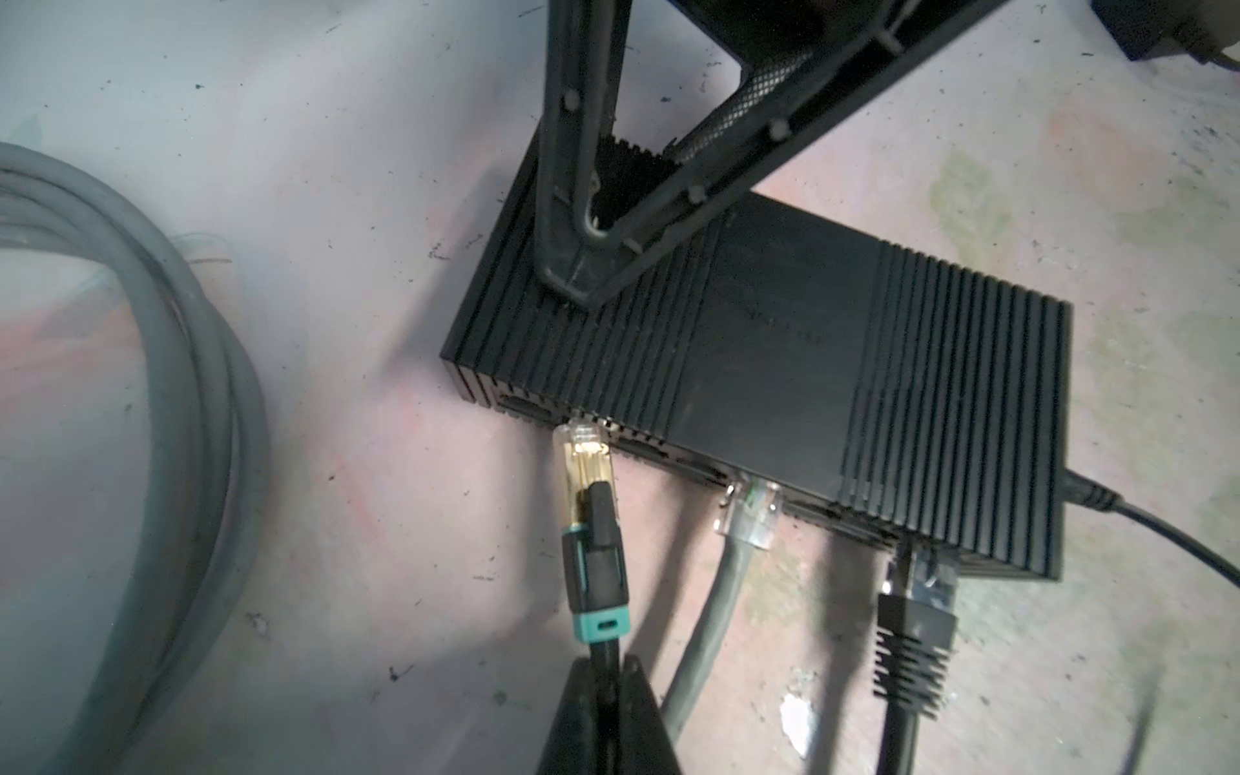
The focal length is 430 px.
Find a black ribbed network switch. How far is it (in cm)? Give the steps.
Pixel: (824, 361)
Edge pixels: (483, 254), (1064, 456)
Size in pixels = sqrt((1064 - 483)**2 + (456 - 254)**2) = 615 px
Real size ~ 15.0 cm
Depth = focal length * real size / size in pixels = 430 * 15.0 / 615 = 10.5 cm
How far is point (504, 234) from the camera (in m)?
0.112
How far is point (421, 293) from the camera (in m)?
0.135
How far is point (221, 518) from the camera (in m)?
0.115
